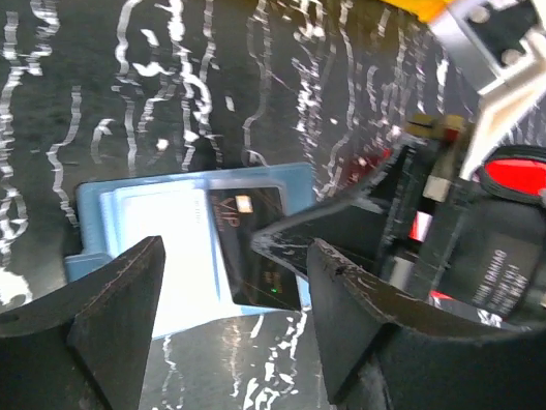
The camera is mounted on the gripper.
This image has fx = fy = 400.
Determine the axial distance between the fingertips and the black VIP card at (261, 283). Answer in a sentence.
Counting only the direction the gripper points, the black VIP card at (261, 283) is ahead of the jaw tips by 46 millimetres.
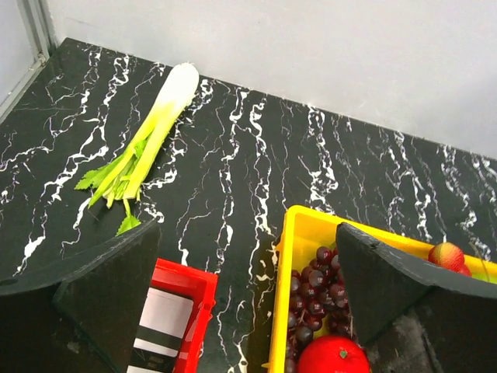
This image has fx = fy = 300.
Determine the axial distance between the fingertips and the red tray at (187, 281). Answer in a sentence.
Counting only the direction the gripper points, the red tray at (187, 281) is ahead of the jaw tips by 52 millimetres.
